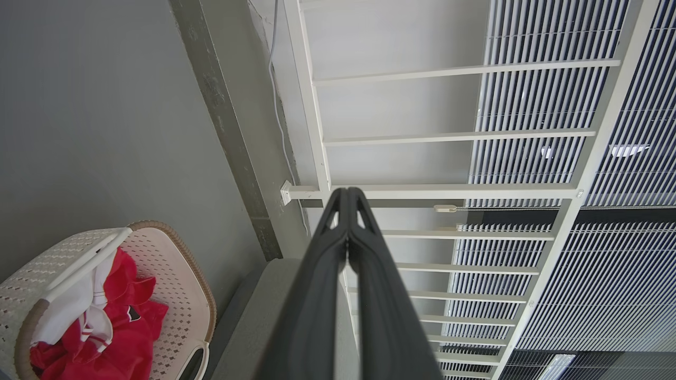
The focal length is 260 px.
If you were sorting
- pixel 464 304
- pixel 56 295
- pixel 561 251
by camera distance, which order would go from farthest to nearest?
1. pixel 464 304
2. pixel 561 251
3. pixel 56 295

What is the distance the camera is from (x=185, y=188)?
0.607 meters

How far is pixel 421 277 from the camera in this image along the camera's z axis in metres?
1.265

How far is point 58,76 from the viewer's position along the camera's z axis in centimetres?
35.9

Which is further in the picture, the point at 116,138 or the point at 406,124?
the point at 406,124

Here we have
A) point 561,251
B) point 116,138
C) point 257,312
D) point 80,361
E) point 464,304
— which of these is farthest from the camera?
point 464,304

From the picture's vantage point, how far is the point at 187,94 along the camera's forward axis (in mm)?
612

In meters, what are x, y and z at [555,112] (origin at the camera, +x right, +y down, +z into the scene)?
(0.631, -0.205, 0.727)

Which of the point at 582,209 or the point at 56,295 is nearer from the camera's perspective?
the point at 56,295

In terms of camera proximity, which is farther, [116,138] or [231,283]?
[231,283]

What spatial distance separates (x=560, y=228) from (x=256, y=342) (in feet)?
3.398

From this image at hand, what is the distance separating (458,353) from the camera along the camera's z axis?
1.374 meters

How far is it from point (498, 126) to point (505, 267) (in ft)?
2.109

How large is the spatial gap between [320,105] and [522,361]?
6.030 ft

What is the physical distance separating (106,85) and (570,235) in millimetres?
1482

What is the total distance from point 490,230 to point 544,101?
521mm

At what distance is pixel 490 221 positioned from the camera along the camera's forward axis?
1.013 metres

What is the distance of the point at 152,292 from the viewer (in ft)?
1.492

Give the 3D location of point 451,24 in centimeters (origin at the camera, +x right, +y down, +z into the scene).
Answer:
(36.6, -51.1, 81.8)

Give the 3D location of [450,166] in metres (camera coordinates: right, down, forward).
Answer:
(0.476, -0.068, 1.086)

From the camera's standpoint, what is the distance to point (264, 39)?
85.7cm

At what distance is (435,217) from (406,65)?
25.63 inches

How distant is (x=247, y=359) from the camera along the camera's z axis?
1.791 feet
